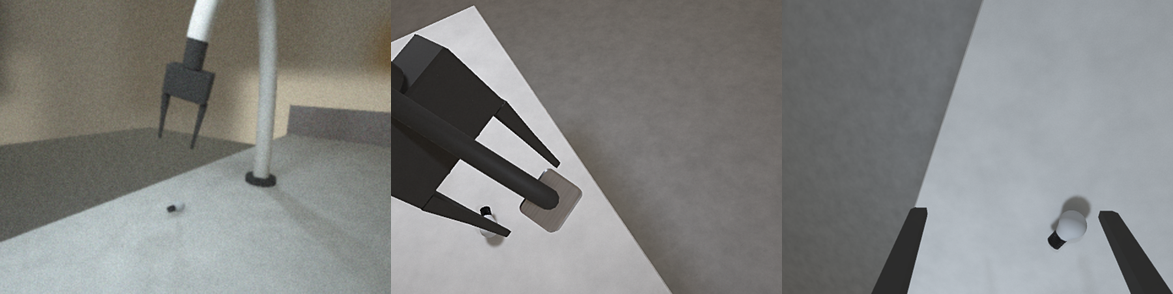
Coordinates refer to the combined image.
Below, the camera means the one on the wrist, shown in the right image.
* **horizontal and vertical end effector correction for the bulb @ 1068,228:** 6.1 centimeters to the right and 9.8 centimeters down
